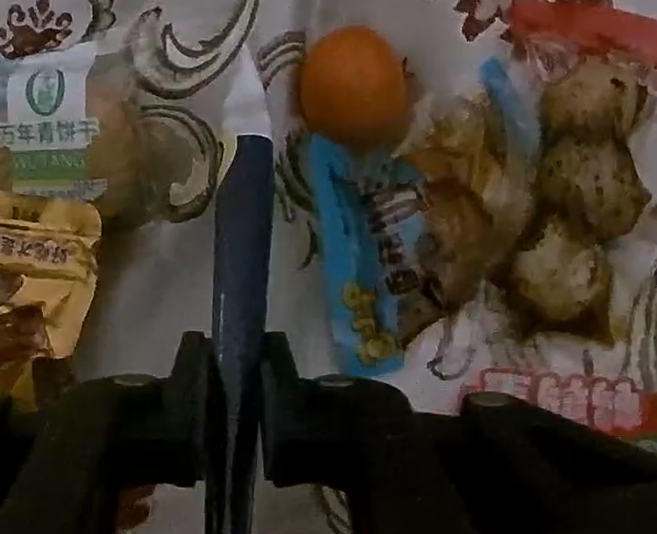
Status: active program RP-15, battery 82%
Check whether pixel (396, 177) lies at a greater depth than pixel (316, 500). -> yes
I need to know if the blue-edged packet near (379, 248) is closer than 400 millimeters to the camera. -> yes
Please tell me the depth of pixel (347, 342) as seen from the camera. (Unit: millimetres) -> approx. 200 millimeters
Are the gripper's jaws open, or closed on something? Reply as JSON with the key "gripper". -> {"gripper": "closed on something"}
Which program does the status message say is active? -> Program RP-15
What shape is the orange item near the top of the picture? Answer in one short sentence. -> It is round, like a ball.
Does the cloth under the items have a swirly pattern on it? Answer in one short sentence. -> Yes, it has a swirly pattern.
